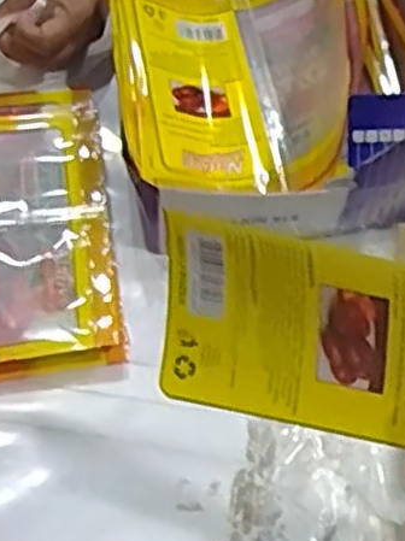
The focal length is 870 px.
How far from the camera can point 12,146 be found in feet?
1.836

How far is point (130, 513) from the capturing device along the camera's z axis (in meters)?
0.454

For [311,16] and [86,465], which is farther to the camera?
[311,16]

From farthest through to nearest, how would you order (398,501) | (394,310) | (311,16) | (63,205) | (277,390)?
(311,16) > (63,205) > (398,501) > (277,390) > (394,310)

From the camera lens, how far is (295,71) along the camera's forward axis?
581 millimetres

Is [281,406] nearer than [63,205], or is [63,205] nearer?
[281,406]

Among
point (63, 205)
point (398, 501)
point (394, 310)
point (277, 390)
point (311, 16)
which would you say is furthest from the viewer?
point (311, 16)

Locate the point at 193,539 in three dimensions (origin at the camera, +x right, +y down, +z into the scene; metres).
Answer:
(-0.005, 0.134, 0.447)

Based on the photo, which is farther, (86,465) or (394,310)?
(86,465)

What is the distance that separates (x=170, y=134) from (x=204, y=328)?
22.0 centimetres

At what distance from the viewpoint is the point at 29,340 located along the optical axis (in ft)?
1.610

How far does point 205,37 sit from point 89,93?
91 mm

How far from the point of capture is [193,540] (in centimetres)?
44.6

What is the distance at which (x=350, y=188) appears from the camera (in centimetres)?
50.0

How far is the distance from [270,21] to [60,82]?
6.18 inches

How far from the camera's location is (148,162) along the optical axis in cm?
52.3

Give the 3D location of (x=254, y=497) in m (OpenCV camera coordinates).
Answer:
(0.027, 0.117, 0.460)

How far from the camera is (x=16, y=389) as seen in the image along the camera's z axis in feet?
1.595

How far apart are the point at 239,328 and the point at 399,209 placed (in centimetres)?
22.6

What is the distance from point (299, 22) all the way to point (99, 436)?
31.1 cm

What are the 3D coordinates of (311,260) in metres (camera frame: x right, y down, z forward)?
(0.040, -0.004, 0.322)

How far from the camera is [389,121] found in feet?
1.578

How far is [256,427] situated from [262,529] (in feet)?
0.174
